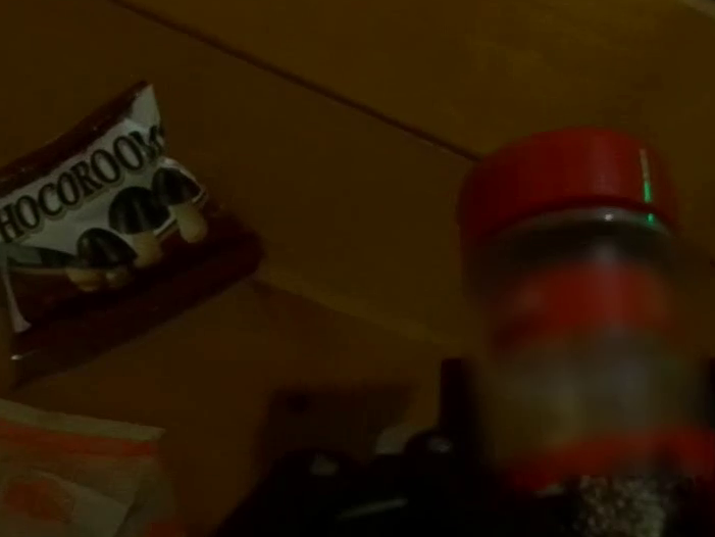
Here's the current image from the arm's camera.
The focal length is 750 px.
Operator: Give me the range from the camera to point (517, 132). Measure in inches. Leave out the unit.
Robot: 11
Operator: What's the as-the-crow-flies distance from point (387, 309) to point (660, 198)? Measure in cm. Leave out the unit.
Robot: 17
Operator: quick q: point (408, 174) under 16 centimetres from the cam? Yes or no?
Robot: no
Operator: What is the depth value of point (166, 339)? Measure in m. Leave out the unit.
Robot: 0.32
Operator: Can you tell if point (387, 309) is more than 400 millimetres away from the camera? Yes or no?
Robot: no
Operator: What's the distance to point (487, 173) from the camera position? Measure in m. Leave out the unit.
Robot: 0.16
